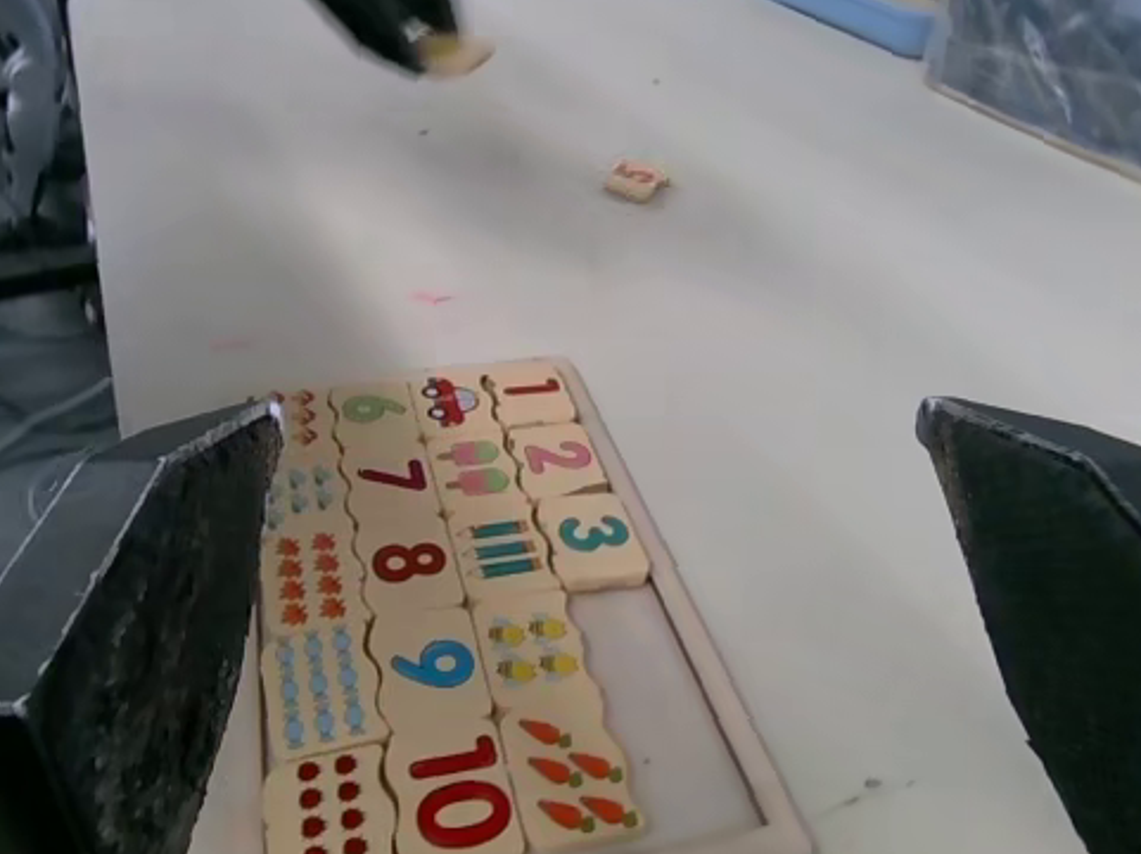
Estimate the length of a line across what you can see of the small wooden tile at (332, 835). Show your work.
Actual size ≈ 2.8 cm
Edges: (266, 849), (394, 823)
Size in pixels = √((394 - 266)² + (849 - 823)²) = 131 px
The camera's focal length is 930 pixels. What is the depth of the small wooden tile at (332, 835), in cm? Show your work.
Distance from the camera = focal length × actual size / size in pixels = 930 × 2.8 / 131 = 19.9 cm
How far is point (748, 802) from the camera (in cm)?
21.8
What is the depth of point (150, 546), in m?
0.069
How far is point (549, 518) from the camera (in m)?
0.285
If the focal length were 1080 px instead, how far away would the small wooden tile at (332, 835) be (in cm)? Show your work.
Distance from the camera = focal length × actual size / size in pixels = 1080 × 2.8 / 131 = 23.1 cm
